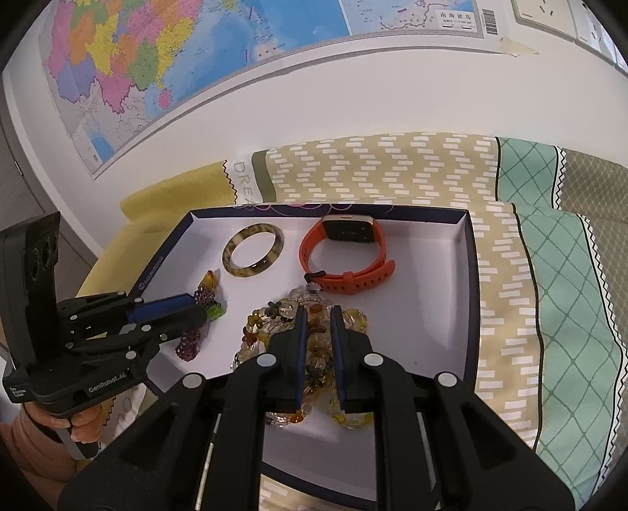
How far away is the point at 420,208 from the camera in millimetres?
162

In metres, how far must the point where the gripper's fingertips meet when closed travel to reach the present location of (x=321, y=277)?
0.04

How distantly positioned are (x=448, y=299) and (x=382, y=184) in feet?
0.52

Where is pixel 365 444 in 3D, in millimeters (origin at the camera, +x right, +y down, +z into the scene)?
(26, 104, 99)

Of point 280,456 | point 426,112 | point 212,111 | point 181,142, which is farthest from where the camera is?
point 181,142

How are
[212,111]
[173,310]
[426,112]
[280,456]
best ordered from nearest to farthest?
[280,456]
[173,310]
[426,112]
[212,111]

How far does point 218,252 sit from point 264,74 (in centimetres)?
20.7

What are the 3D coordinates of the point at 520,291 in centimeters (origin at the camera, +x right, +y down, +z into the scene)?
(14.1, 2.7, 12.1)

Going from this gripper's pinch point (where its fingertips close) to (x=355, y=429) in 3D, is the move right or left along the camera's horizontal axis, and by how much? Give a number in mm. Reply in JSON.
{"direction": "right", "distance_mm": 20}

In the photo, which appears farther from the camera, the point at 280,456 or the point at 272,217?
the point at 272,217

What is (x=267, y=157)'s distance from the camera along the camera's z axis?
10.98 inches

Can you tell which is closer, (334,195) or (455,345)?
(455,345)

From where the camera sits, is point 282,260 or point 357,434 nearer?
point 357,434

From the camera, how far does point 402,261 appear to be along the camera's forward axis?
0.557ft

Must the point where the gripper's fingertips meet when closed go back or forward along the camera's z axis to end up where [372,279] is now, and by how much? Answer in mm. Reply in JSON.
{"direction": "forward", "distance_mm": 28}

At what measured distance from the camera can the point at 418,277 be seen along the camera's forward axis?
0.519 ft

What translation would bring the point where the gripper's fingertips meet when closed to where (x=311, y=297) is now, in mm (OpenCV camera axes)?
(-4, -7, 29)

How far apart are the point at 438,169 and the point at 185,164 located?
38.1 cm

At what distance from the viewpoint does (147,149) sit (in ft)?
1.13

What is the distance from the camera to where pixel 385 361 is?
77mm

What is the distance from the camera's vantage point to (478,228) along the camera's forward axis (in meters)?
0.17

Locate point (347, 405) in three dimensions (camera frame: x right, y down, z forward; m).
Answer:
(0.010, 0.049, 0.066)

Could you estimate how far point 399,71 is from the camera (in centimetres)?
17.8

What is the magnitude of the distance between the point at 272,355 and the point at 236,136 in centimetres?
30.1

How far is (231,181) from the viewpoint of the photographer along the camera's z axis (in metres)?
0.32

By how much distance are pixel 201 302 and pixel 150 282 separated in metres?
0.10

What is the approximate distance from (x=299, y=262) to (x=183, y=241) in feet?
0.53
